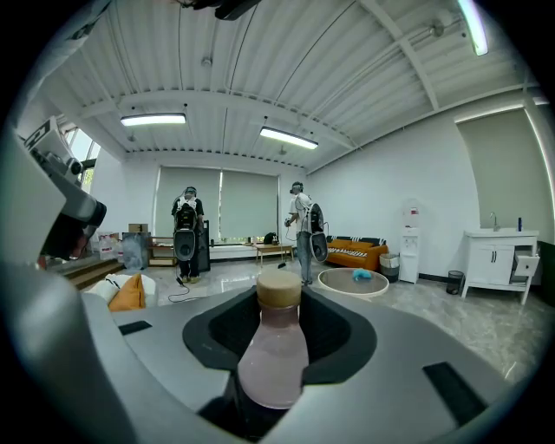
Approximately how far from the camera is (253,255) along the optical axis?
146.77 inches

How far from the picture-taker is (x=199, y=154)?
3068mm

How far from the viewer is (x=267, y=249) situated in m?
3.242

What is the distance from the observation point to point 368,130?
2180 mm

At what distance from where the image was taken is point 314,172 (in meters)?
4.289

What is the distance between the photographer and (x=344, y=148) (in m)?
2.895

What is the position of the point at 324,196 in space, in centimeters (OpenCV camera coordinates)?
(139.0, -77.9, 390.7)

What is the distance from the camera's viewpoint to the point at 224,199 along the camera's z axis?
3.572 meters

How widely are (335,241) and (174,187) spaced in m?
4.538

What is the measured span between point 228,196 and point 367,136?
3847mm

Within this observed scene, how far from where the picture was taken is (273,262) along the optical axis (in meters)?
3.437

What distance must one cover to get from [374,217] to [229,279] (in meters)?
3.210

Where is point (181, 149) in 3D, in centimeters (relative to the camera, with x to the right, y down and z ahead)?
(-264.6, -194.1, 278.3)

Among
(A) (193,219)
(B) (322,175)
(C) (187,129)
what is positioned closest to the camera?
(A) (193,219)

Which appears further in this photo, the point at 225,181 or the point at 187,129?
the point at 225,181

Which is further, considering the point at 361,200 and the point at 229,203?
the point at 229,203

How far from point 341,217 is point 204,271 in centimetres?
359.4

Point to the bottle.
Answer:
(274, 359)
